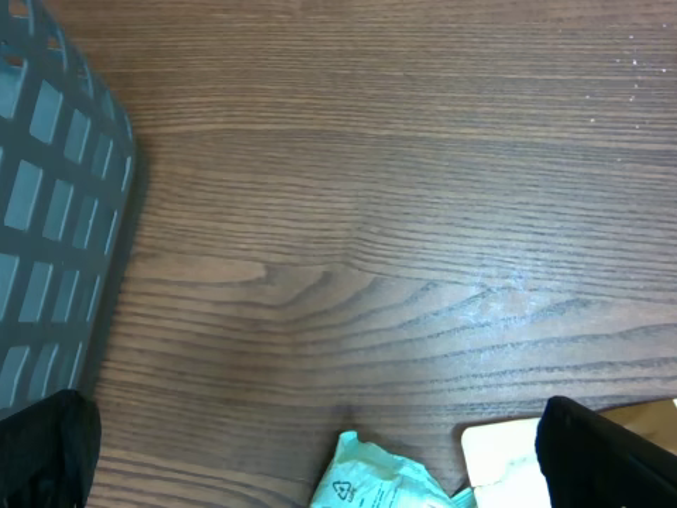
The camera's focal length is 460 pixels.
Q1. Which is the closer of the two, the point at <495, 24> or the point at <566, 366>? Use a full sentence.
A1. Looking at the point at <495, 24> and the point at <566, 366>, what sits nearer the lens is the point at <566, 366>.

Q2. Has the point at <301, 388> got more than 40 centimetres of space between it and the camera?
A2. nope

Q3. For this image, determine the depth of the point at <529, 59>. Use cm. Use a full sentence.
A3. The point at <529, 59> sits 29.2 centimetres from the camera.

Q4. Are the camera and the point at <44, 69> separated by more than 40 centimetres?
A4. nope

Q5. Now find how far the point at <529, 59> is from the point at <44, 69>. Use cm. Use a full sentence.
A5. The estimated distance from the point at <529, 59> to the point at <44, 69> is 26.8 centimetres.

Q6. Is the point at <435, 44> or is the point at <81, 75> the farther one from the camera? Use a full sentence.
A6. From the camera's viewpoint, the farther of the point at <435, 44> and the point at <81, 75> is the point at <435, 44>.

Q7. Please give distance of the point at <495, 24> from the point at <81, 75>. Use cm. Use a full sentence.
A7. The segment joining the point at <495, 24> and the point at <81, 75> has a length of 24.7 centimetres.

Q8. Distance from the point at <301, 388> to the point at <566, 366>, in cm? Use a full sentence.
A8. The direct distance between the point at <566, 366> and the point at <301, 388> works out to 14.9 centimetres.

